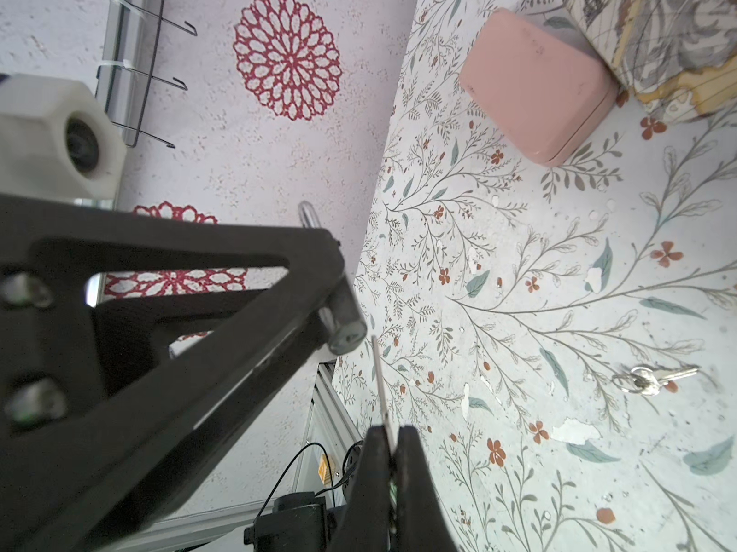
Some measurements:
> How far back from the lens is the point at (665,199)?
Looks like 16.9 centimeters.
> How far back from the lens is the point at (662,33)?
Looks like 15.1 centimeters.
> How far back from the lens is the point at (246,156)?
Looks like 51.8 centimeters.
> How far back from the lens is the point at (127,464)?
Looks like 5.7 centimeters.
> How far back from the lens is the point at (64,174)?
Looks like 11.3 centimeters.
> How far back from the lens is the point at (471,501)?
Looks like 26.7 centimeters.
